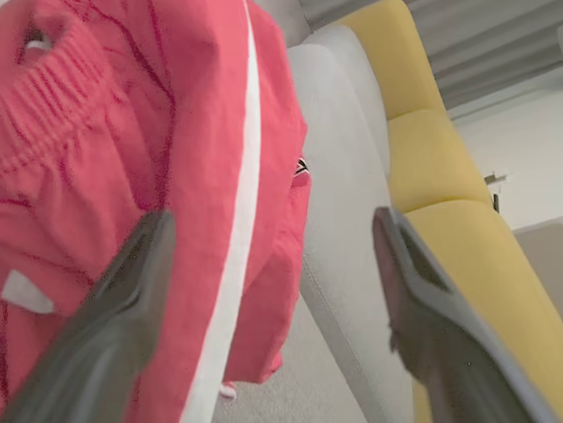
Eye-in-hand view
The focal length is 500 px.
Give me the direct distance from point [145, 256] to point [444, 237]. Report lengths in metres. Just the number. 1.52
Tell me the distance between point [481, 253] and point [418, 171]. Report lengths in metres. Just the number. 0.66
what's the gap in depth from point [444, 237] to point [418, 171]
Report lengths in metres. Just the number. 0.46
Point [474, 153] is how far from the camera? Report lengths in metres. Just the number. 2.75
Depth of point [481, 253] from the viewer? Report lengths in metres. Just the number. 1.37
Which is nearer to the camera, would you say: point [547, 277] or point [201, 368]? point [201, 368]
